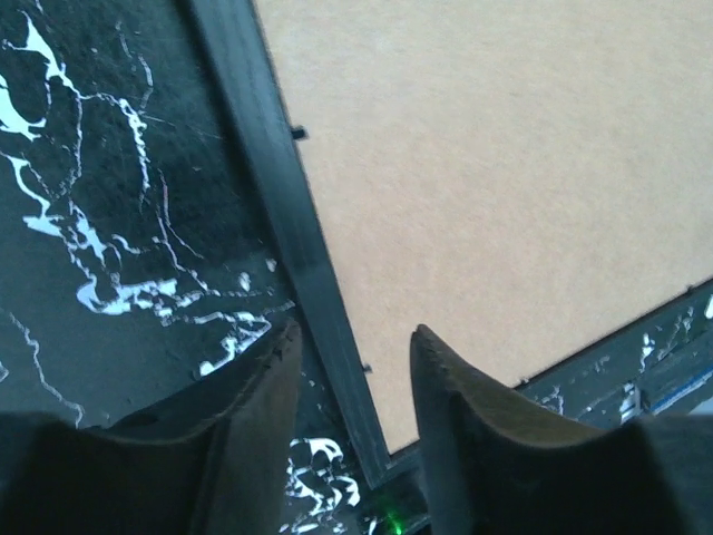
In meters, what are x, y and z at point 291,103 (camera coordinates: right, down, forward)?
(-0.021, -0.052, 0.153)

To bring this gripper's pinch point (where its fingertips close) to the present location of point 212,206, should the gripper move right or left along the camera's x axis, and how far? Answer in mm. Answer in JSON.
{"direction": "left", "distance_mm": 48}

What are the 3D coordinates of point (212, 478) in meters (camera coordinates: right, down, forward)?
(-0.019, 0.029, 0.065)

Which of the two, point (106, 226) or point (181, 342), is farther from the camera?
point (181, 342)

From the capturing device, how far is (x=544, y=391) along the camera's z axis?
1.031 ft

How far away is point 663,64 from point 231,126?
18.5 cm

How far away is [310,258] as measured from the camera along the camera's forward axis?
18.6 cm

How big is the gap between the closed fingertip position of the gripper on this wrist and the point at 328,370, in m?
0.08

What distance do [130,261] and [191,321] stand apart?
0.110 feet

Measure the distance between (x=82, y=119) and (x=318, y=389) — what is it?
5.90 inches

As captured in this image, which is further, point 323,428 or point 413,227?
point 323,428

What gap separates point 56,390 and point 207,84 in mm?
122

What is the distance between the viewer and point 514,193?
0.21m

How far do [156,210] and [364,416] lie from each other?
0.15 metres

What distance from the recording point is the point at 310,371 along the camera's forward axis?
222 millimetres

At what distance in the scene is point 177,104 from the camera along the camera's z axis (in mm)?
143

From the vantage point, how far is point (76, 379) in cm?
17.5

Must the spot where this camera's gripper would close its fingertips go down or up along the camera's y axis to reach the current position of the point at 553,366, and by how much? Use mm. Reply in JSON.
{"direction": "down", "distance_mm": 42}

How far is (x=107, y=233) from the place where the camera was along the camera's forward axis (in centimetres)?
15.4

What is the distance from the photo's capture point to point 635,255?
10.58 inches

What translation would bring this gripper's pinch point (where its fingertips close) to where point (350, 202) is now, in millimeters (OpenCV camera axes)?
(-1, -43, 30)

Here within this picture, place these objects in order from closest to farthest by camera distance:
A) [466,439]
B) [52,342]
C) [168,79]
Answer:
[466,439] → [168,79] → [52,342]

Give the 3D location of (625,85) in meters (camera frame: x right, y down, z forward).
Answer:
(0.114, -0.077, 0.202)

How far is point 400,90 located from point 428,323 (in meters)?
0.11

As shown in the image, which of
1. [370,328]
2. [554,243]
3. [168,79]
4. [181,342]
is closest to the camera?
[168,79]

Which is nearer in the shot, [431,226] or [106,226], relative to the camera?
[106,226]

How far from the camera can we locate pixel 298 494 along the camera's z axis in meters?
0.27
